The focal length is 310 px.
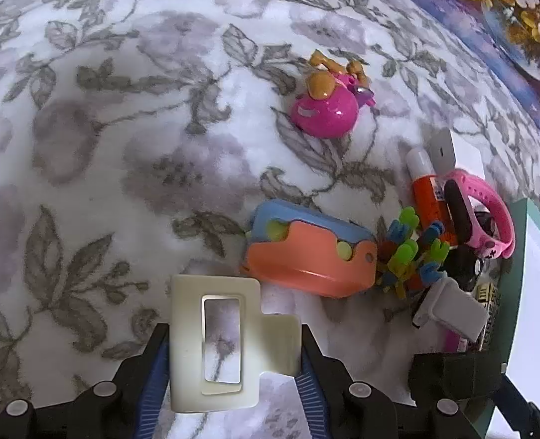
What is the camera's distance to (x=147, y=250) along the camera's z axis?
145 millimetres

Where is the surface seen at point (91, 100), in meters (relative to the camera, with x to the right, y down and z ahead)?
(-0.109, -0.079, 0.159)

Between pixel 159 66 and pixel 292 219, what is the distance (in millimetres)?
136

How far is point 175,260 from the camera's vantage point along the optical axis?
14.7 cm

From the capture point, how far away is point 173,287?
3.92 inches

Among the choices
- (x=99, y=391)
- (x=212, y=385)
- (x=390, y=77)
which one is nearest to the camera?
(x=99, y=391)

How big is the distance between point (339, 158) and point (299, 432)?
167mm

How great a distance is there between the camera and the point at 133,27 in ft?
0.609

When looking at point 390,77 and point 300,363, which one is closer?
point 300,363

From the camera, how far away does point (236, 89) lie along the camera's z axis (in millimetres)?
189

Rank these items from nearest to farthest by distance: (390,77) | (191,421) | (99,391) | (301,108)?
(99,391) < (191,421) < (301,108) < (390,77)

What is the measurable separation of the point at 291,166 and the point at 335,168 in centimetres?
3.0

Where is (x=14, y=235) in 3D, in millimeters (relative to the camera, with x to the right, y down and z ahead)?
(-138, 5, 124)

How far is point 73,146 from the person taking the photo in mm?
148

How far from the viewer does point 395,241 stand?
0.151 meters

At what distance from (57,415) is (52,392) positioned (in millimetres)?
82

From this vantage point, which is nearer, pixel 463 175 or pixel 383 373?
pixel 383 373

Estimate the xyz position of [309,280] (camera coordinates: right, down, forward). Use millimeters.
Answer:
(19, 29, 145)

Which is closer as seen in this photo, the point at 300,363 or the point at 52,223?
the point at 300,363

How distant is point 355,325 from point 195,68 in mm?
192

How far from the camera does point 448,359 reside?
0.138m

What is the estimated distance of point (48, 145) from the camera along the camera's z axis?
143mm

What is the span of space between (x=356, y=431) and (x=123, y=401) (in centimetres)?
6.2
